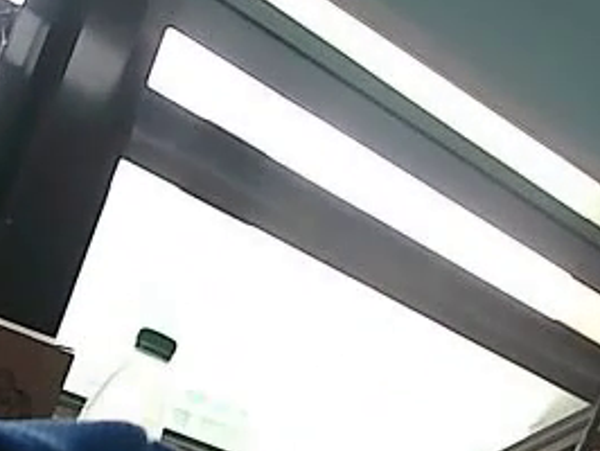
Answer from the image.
How far does pixel x=506, y=420 lie from the point of view of this shot?
1.55 m
Where along the depth axis is pixel x=490, y=409, counting from the camera?
1.53 m
how far between pixel x=283, y=226 and pixel x=350, y=280
0.18 m
If you measured straight from pixel x=490, y=409 to pixel x=506, y=420 with a ruler, what would you get?
0.04 m
Checking: how far is pixel x=350, y=280 from my camera right now?
1.29 m
Tell me the distance between pixel x=526, y=260 and pixel x=445, y=140.
0.26 m
What is the distance between the camera and pixel x=526, y=260?
1.35 m
Depth reading at pixel x=445, y=140?
1.17 m
